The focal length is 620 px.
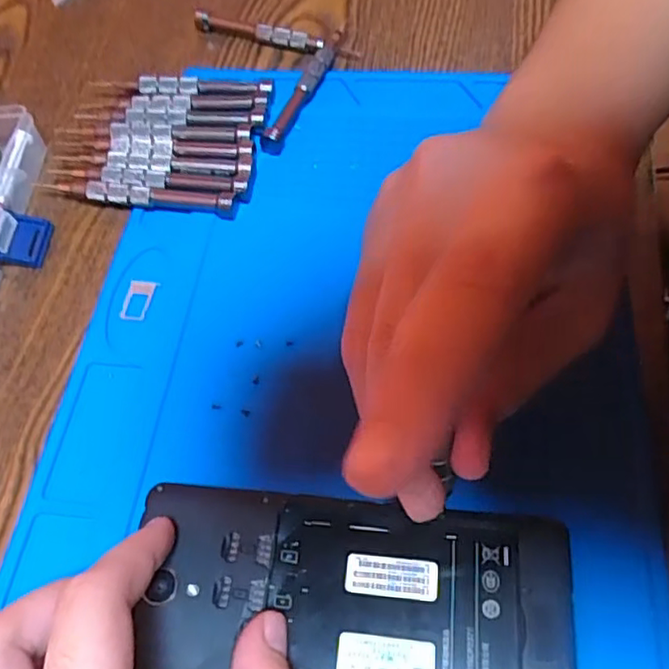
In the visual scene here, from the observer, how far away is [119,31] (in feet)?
1.308

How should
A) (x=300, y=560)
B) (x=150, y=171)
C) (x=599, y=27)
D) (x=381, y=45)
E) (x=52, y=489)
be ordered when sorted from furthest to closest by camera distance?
(x=381, y=45), (x=150, y=171), (x=599, y=27), (x=52, y=489), (x=300, y=560)

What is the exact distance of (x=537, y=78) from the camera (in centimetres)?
24.3

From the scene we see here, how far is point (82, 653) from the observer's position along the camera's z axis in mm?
148

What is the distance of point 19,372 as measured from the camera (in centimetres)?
26.6

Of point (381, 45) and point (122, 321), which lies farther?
point (381, 45)

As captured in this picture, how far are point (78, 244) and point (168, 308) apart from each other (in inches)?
2.64

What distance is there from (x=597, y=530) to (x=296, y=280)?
0.159 metres

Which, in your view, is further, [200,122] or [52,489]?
[200,122]

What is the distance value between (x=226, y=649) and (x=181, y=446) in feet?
0.253

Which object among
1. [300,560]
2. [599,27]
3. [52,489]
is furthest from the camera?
[599,27]

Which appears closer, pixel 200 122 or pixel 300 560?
pixel 300 560

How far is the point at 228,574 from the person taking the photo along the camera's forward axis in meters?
0.207

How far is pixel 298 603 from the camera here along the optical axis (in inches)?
8.07

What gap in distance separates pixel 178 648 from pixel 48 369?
13.3 cm

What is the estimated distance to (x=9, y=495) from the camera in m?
0.236

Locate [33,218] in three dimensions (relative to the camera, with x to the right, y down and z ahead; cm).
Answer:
(-14.8, -5.6, 30.5)

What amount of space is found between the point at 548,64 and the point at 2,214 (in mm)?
250

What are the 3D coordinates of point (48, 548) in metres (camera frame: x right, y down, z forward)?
(-0.103, 0.077, 0.219)

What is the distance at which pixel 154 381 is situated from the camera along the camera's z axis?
0.845ft

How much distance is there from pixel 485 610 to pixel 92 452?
6.17 inches

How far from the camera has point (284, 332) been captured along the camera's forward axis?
0.265m

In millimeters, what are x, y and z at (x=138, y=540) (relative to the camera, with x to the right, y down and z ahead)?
(-61, 65, 191)
